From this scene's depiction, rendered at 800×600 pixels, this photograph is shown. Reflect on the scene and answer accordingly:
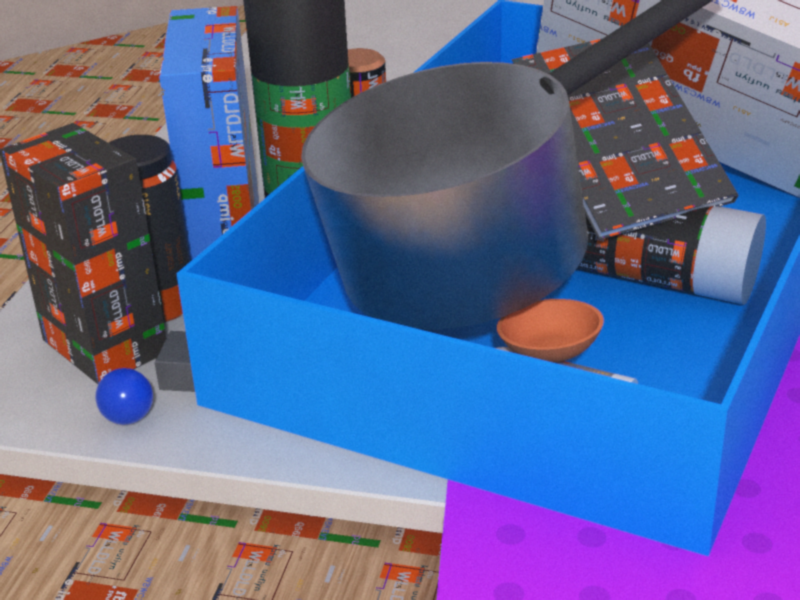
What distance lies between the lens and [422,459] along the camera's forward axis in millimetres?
913

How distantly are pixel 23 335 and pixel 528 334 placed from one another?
43.2 centimetres

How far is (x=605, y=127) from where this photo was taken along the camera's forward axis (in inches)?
42.72

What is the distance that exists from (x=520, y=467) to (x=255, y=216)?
0.965 ft

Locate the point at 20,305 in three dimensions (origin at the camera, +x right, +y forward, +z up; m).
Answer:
(-0.332, 1.127, -0.005)

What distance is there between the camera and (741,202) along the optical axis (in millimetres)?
1223

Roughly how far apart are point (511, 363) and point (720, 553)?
0.186 m

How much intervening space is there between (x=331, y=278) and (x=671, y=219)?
0.979 feet

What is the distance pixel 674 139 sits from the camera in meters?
1.086

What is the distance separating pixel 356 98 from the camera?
1.014 m

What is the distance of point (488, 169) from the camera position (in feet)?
3.496

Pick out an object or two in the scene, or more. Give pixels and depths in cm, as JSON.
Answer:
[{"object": "bowl", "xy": [551, 329], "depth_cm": 97.0}]

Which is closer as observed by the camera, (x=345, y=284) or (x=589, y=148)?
(x=345, y=284)

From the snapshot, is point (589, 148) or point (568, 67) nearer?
point (568, 67)

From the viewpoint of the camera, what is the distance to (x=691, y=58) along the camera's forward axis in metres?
1.148

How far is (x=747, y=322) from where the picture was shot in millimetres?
1055

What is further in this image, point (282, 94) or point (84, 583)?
point (84, 583)

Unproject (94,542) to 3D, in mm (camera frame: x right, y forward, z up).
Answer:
(-418, 1762, -332)
